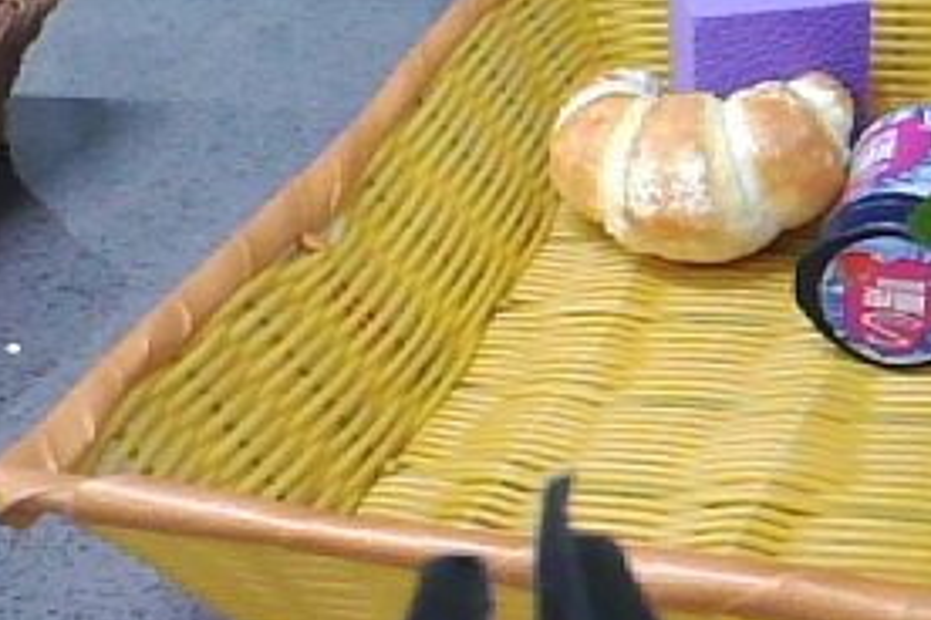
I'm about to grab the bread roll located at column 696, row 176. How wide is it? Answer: 0.051 metres.
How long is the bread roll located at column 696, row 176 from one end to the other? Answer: 0.093 metres.
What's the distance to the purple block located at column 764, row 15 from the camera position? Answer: 0.532 metres.
